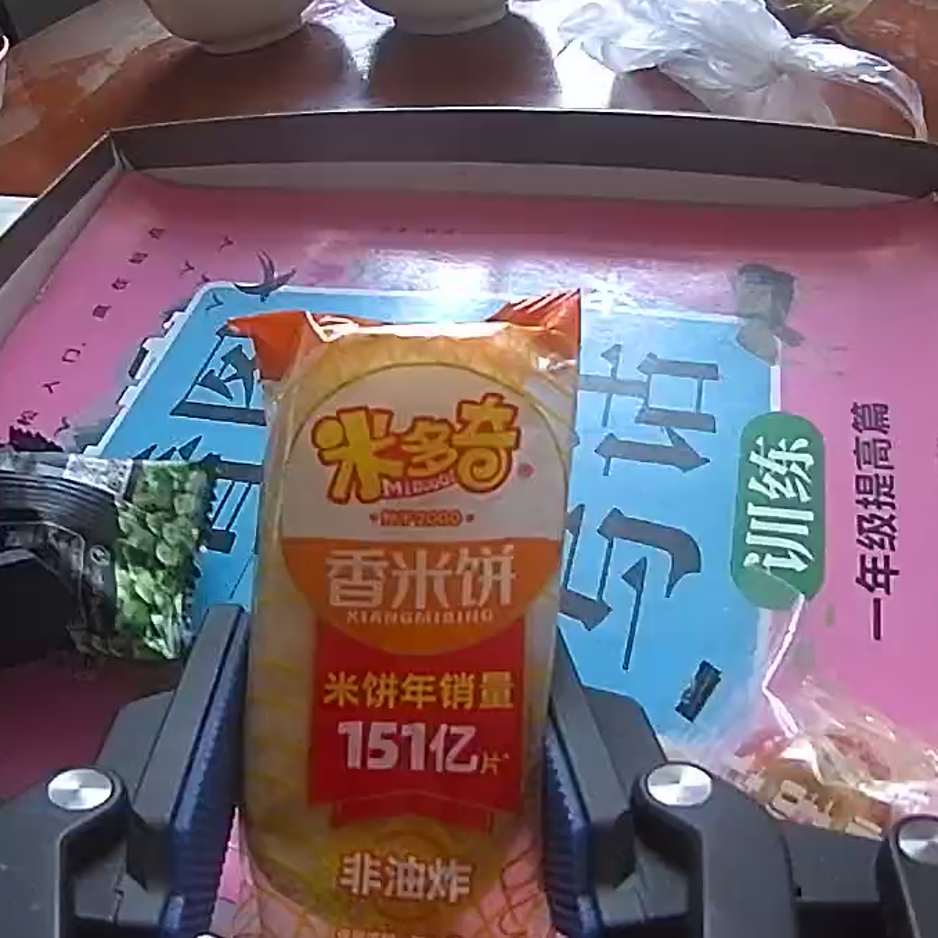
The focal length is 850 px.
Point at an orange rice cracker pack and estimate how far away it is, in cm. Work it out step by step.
Pixel: (412, 605)
Edge pixels: (250, 647), (553, 668)
Apparent size = sqrt((553 - 250)**2 + (668 - 647)**2) = 304 px
Physical size ~ 3.6 cm
Distance = focal length * physical size / apparent size = 850 * 3.6 / 304 = 10.1 cm
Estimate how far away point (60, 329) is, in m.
0.255
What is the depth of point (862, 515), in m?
0.157
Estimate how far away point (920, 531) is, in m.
0.150
